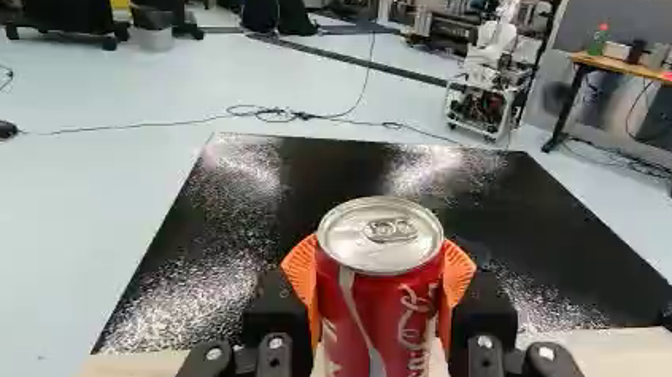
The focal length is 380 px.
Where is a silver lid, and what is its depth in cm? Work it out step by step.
Pixel: (374, 234)
Opposite edges: (316, 235), (442, 235)
Size in pixels = 442 − 316 = 126 px
Real size ≈ 5.8 cm
Distance from the camera = focal length × real size ÷ size in pixels = 380 × 5.8 ÷ 126 = 17.5 cm
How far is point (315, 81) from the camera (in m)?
3.59
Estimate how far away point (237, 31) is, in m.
5.23
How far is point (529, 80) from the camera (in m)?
3.09
